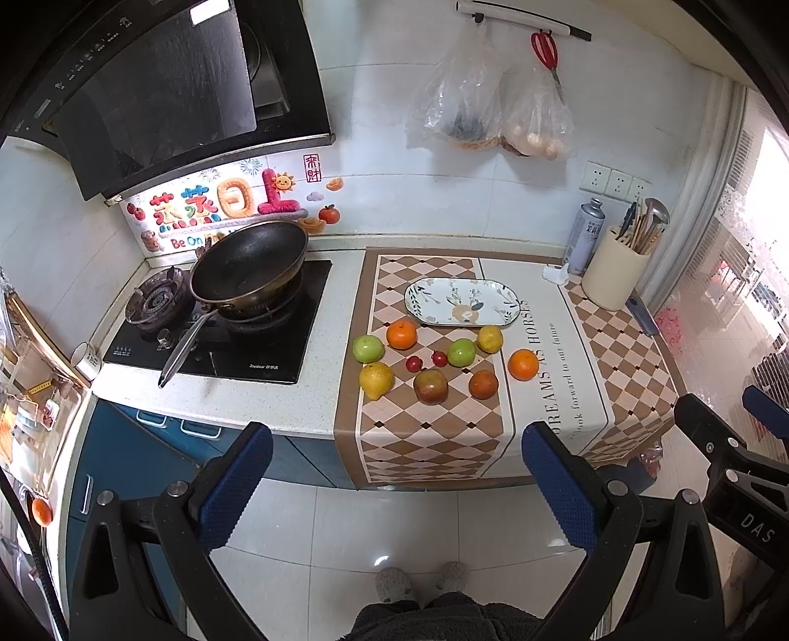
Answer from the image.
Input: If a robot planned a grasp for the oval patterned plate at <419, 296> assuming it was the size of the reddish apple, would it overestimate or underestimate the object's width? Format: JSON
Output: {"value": "underestimate"}
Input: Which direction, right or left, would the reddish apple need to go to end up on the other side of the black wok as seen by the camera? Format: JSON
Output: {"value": "left"}
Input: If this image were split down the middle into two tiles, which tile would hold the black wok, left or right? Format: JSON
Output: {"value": "left"}
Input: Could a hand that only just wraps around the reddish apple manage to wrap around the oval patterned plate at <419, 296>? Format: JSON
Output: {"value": "no"}
